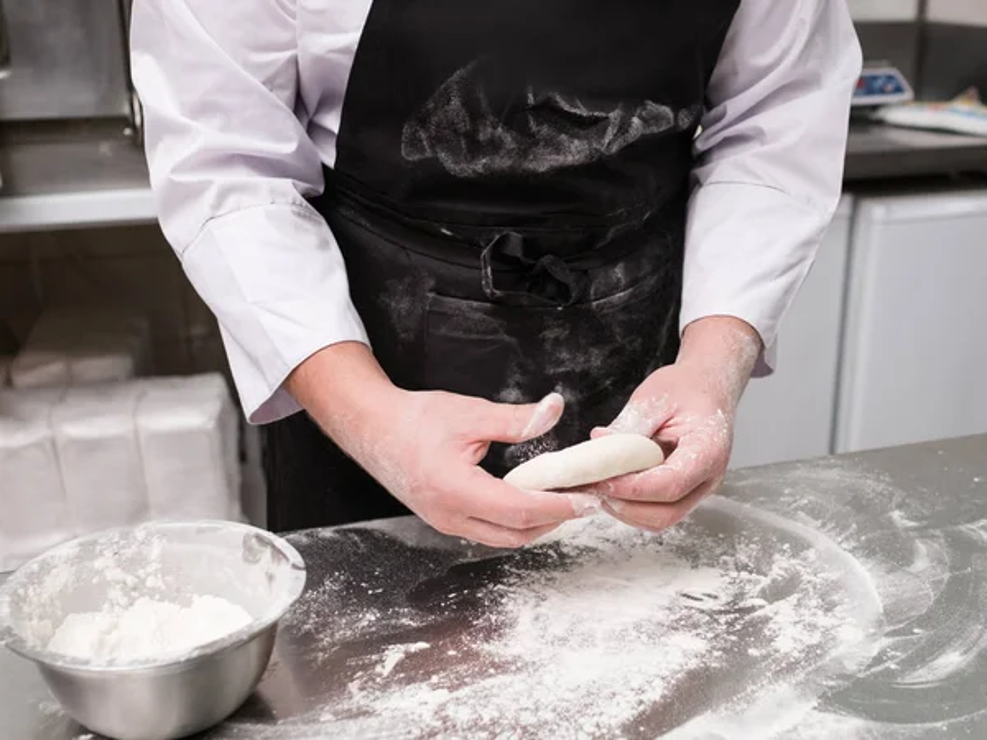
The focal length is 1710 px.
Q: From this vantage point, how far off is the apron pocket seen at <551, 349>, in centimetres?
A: It's about 146.1 centimetres away.
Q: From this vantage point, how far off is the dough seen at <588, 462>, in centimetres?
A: It's about 121.9 centimetres away.
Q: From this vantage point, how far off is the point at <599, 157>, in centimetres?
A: It's about 140.9 centimetres away.
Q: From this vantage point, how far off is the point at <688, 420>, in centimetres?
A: It's about 129.4 centimetres away.
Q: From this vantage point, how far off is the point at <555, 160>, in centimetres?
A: It's about 139.7 centimetres away.
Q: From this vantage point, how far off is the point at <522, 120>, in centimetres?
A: It's about 138.8 centimetres away.
